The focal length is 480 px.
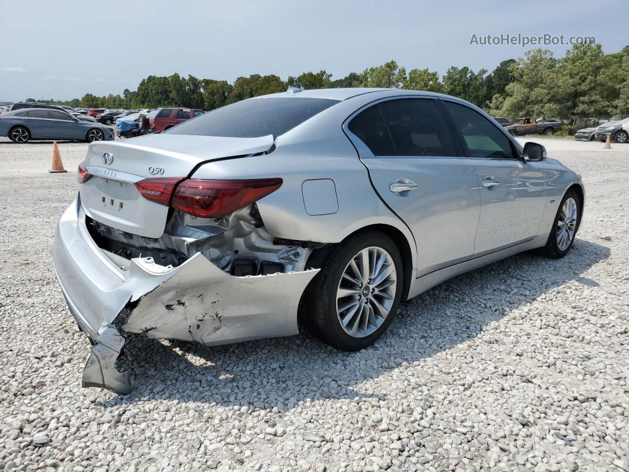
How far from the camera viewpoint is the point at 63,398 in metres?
2.52

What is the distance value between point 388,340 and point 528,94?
49747 millimetres

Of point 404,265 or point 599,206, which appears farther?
point 599,206

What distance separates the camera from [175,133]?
10.9 feet

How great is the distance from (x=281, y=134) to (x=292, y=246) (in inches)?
26.8

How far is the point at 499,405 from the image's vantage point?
2.55 m

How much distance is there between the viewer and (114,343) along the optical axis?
7.63ft

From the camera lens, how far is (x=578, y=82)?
43469 millimetres

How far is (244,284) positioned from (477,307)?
2147mm

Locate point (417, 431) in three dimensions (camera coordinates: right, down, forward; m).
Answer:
(0.50, 0.95, 2.34)

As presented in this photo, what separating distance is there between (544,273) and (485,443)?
2.82 meters

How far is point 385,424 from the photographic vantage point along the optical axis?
237 centimetres

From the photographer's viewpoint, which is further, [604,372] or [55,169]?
[55,169]

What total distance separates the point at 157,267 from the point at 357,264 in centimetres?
118

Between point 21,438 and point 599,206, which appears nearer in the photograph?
point 21,438

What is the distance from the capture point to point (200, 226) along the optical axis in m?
2.46

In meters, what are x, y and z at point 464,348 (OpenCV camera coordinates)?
(0.99, 0.74, 3.16)

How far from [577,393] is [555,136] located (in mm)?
39536

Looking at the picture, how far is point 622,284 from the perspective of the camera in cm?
433

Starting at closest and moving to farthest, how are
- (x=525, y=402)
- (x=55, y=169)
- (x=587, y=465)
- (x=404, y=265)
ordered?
1. (x=587, y=465)
2. (x=525, y=402)
3. (x=404, y=265)
4. (x=55, y=169)

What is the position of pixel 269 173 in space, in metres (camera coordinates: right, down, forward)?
(-0.24, -0.33, 2.50)

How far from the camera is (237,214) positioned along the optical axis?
97.1 inches

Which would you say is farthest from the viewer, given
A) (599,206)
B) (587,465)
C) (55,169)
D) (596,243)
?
(55,169)
